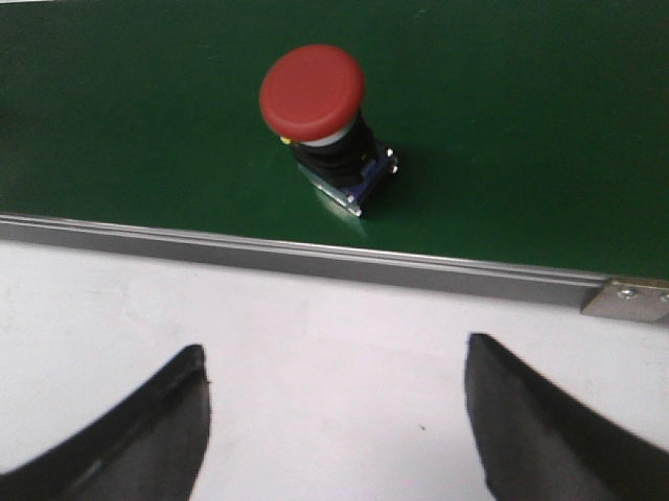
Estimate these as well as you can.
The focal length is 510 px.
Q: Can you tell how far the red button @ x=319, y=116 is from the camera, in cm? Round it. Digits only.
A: 17
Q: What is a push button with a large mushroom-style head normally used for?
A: Stopping or switching a machine
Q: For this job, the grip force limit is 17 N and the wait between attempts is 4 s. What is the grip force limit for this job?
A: 17 N
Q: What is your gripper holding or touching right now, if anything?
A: Nothing
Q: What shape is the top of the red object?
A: The top of the red object is round.
